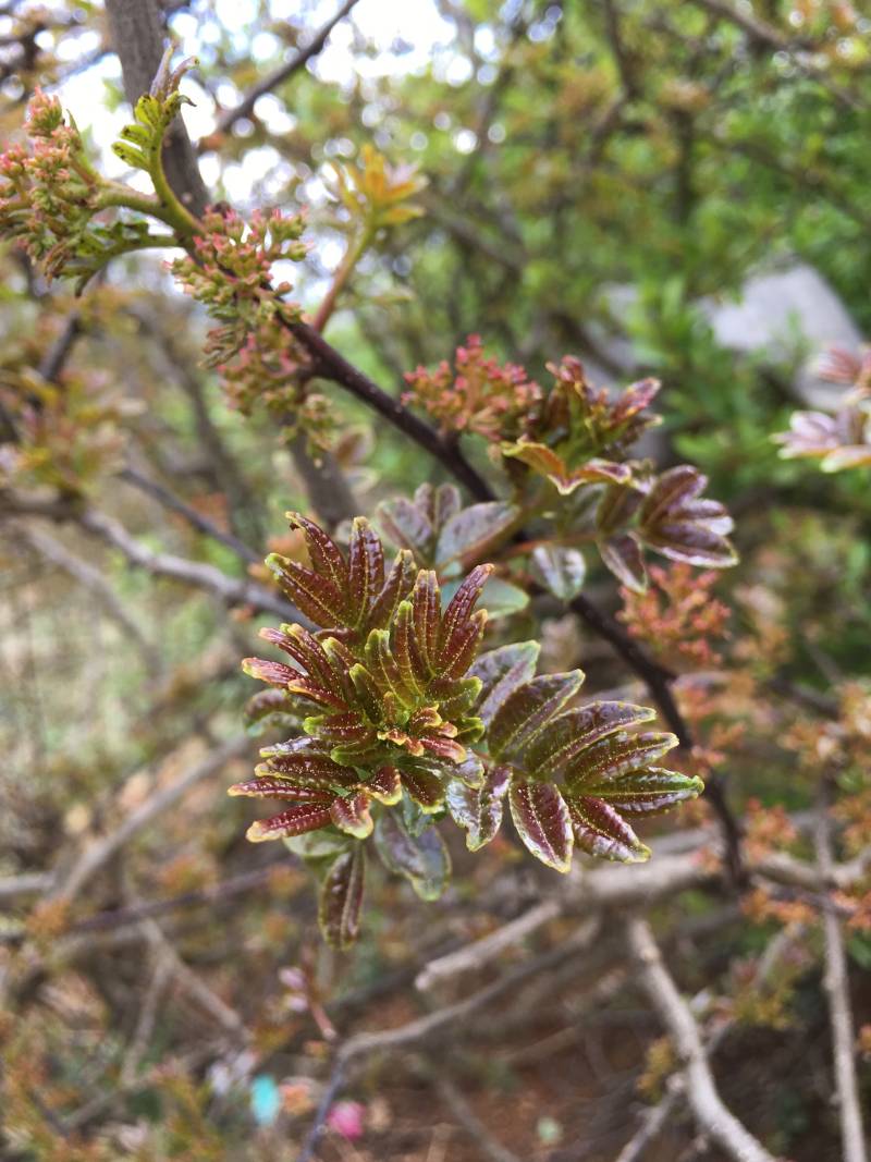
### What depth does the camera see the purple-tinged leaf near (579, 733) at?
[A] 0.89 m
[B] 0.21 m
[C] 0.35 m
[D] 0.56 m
B

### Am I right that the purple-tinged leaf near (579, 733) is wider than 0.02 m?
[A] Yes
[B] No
B

